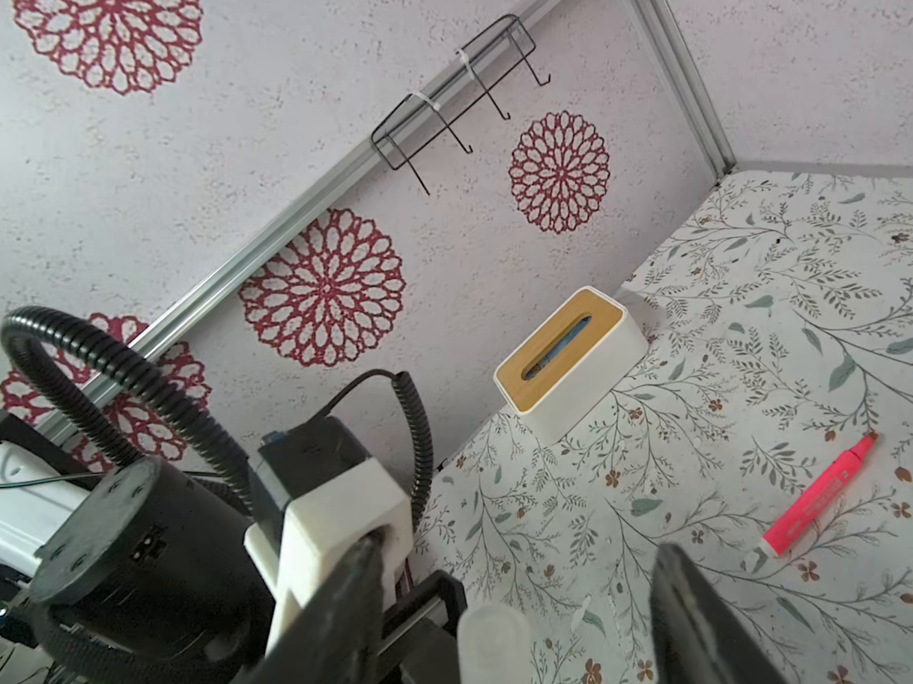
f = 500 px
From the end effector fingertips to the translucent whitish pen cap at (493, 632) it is 27 mm.
